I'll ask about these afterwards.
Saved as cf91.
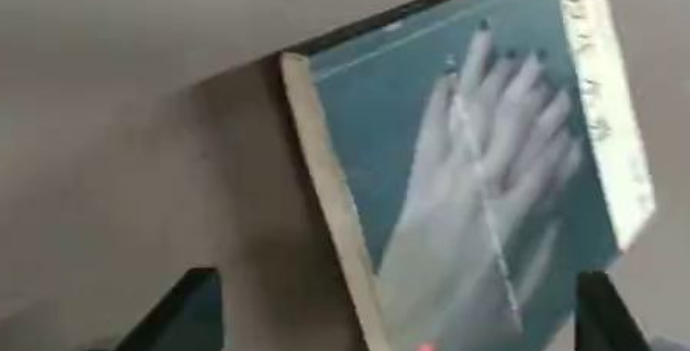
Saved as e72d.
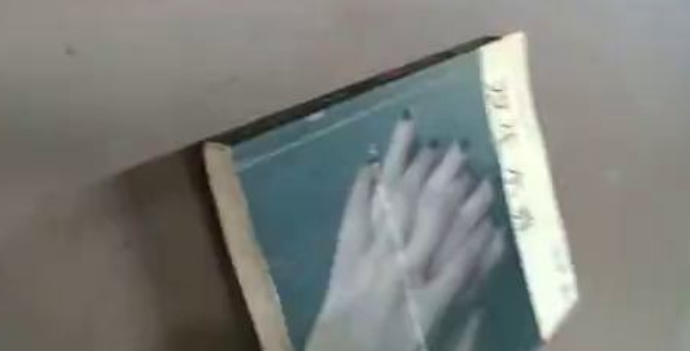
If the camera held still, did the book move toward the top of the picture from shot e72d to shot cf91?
yes
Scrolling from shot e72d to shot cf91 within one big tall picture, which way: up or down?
down
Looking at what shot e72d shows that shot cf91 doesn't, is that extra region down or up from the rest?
up
